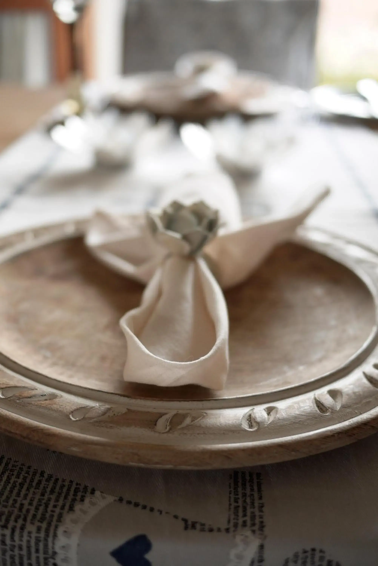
- Distance of the knotted napkin located at (187, 274) from the lens? In mm, please.
= 667
